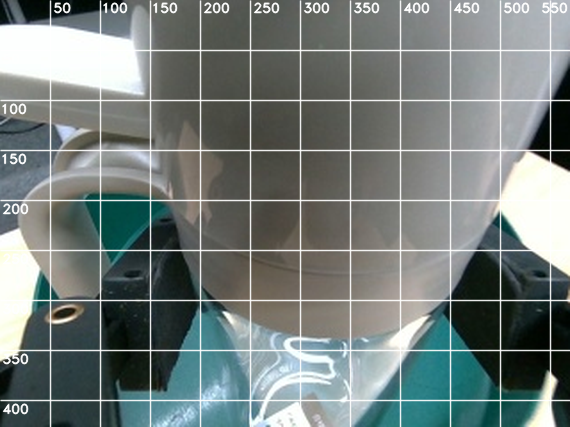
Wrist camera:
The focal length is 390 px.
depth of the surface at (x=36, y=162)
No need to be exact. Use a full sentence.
Seen from the camera, the surface at (x=36, y=162) lies at a depth of 58 inches.
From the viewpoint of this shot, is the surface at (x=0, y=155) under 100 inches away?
yes
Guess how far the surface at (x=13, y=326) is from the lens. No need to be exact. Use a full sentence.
In this image, the depth of the surface at (x=13, y=326) is roughly 11 inches.
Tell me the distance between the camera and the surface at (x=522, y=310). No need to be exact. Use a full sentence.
The range from the camera to the surface at (x=522, y=310) is 3 inches.
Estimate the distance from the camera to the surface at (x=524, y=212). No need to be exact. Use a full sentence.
The surface at (x=524, y=212) is at a depth of 12 inches.
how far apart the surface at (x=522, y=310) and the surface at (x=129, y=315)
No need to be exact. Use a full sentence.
The Euclidean distance from the surface at (x=522, y=310) to the surface at (x=129, y=315) measures 3 inches.
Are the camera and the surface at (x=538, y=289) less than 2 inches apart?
no
